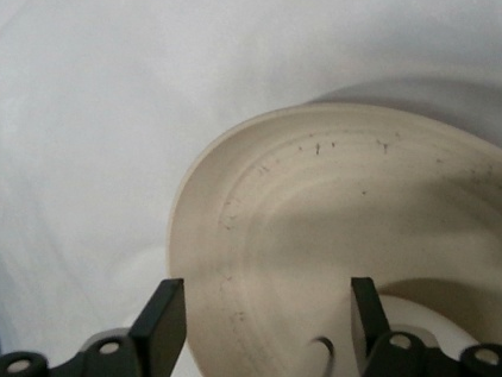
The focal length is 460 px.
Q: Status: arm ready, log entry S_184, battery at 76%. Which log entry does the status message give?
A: The status message gives log entry S_184.
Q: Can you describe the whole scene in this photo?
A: A round beige plate or shallow dish with small dark marks lies on a white, cloth-like surface. A pale object with a curved edge sits on it near the bottom of the view, and black gripper parts reach in from the bottom edge.
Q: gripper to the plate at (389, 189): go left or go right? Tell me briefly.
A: Right, judging by the image.
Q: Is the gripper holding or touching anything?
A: The jaws are open around part of a pale object on the dish, but it isn't clear whether they are touching it.
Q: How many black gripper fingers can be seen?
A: Two fingers.
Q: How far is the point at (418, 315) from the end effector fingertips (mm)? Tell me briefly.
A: Roughly 75mm.
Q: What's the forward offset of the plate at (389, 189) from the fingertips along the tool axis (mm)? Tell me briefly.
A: Approx. 36mm.
